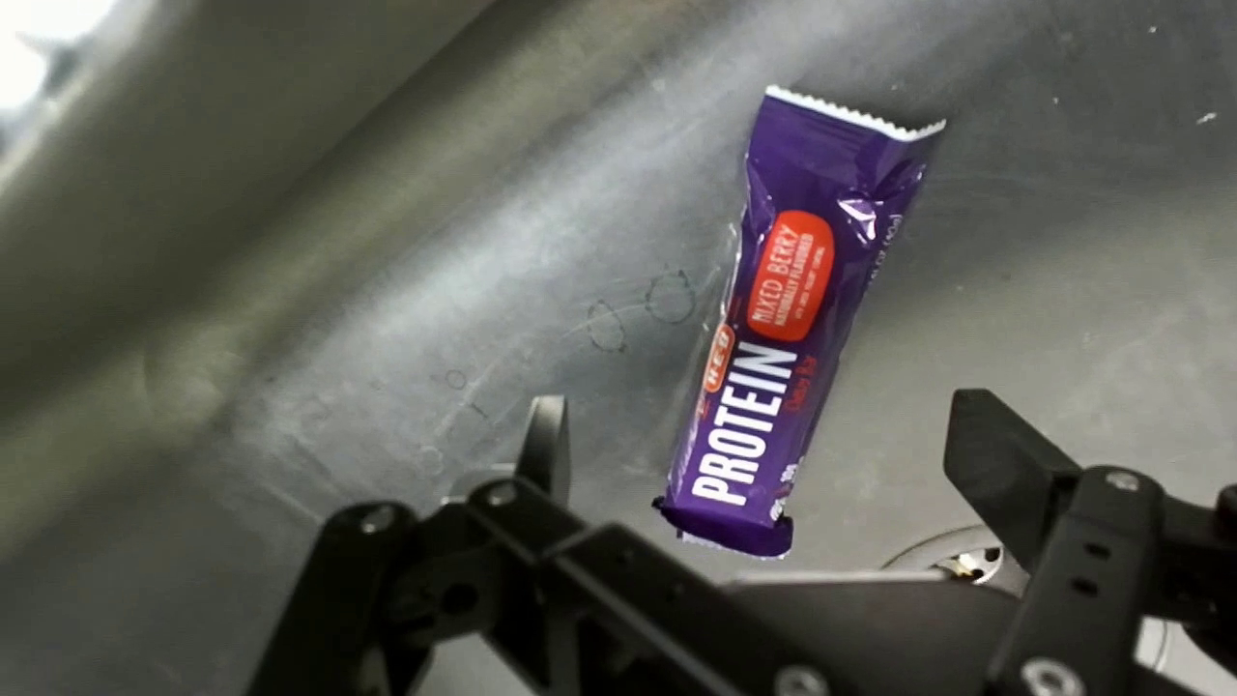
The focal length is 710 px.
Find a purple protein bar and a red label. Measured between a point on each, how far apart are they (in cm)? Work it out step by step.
Purple protein bar: at (835, 160), depth ≈ 18.2 cm
Red label: at (796, 264), depth ≈ 19.3 cm
Difference in the image plane ≈ 2.6 cm
Depth difference = 19.3 - 18.2 = 1.1 cm
Straight-line distance = sqrt(difference in the image plane^2 + depth difference^2) = sqrt(2.6^2 + 1.1^2) = 2.8 cm
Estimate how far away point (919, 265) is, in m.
0.21
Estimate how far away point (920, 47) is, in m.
0.18
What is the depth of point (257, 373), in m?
0.24
